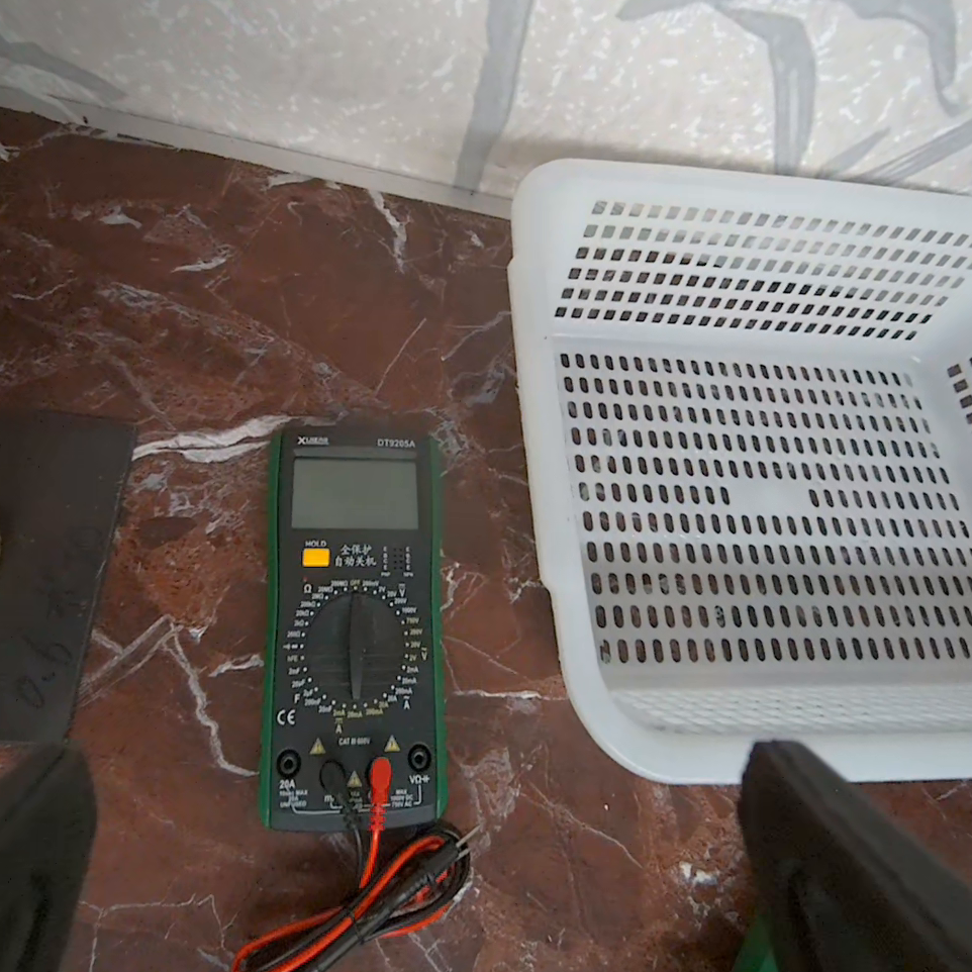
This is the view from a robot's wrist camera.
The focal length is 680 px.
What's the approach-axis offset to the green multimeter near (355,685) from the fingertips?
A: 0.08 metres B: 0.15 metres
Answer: B
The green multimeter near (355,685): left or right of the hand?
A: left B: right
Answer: A
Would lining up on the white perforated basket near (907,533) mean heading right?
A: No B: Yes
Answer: B
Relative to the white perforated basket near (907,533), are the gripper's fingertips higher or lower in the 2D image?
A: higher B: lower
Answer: B
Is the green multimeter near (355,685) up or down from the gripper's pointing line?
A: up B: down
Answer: B
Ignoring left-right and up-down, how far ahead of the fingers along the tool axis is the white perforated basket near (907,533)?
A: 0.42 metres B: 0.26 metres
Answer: B
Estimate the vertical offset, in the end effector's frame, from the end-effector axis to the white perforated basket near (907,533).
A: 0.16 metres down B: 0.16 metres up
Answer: A
